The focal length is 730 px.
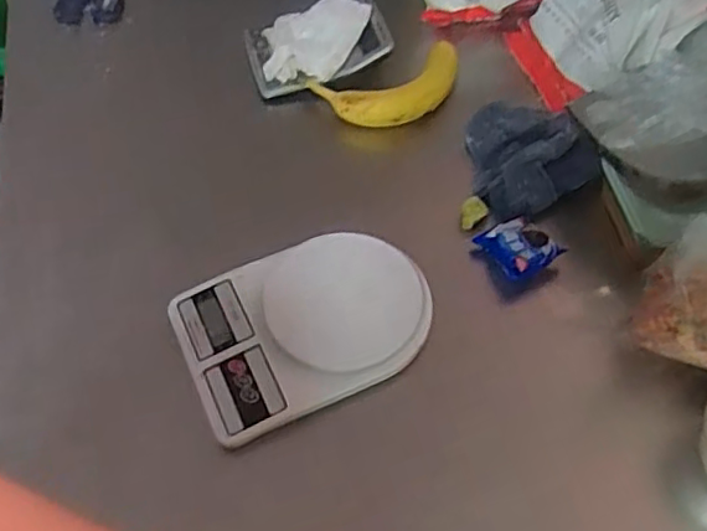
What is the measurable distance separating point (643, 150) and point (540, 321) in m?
0.200

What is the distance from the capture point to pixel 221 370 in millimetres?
642

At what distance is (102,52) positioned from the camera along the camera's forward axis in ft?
3.716

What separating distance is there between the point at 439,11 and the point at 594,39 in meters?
0.216

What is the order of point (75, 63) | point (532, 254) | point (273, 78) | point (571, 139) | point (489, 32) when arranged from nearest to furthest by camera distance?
point (532, 254)
point (571, 139)
point (273, 78)
point (489, 32)
point (75, 63)

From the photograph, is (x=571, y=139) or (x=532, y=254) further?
(x=571, y=139)

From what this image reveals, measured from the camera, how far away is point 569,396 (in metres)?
0.683

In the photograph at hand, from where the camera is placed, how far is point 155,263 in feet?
2.810

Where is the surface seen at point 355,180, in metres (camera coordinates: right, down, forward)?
(0.002, -0.100, 0.859)

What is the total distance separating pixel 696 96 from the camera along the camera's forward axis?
27.81 inches

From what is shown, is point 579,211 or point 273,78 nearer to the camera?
point 579,211

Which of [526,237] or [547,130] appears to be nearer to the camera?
[526,237]

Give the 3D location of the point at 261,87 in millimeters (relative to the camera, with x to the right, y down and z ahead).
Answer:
(-109, -209, 862)

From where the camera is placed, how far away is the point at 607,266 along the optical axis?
0.792m

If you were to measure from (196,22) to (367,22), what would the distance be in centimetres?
43.7

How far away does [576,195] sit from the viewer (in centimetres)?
76.5

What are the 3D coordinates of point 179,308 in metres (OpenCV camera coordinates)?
(-0.164, 0.040, 0.689)

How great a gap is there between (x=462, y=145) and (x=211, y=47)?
0.550 m

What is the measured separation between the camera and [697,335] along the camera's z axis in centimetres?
59.9

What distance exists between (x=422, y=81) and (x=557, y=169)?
184mm

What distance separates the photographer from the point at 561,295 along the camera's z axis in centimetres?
71.5

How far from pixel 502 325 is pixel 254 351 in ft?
0.796

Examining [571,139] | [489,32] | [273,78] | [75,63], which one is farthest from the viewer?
[75,63]
